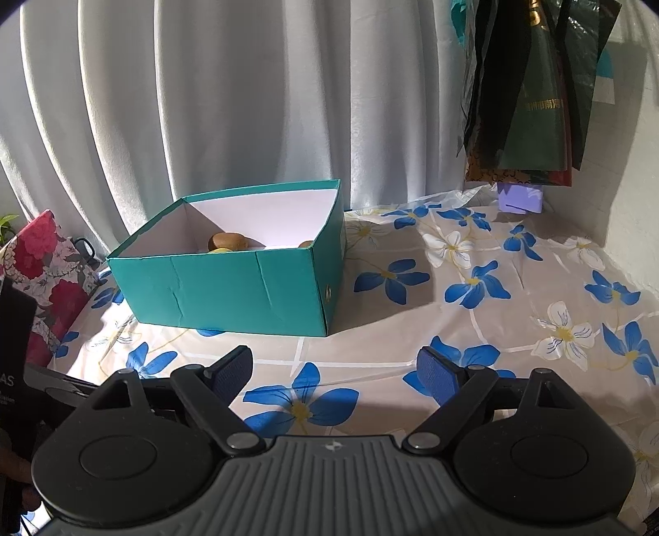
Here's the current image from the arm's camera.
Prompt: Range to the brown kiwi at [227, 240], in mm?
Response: 482

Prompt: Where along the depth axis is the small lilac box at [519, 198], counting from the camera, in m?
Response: 0.388

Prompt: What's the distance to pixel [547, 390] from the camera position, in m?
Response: 0.072

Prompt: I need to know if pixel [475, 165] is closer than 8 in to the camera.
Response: no

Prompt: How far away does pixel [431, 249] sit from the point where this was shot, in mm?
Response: 456

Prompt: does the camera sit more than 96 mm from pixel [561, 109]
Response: yes

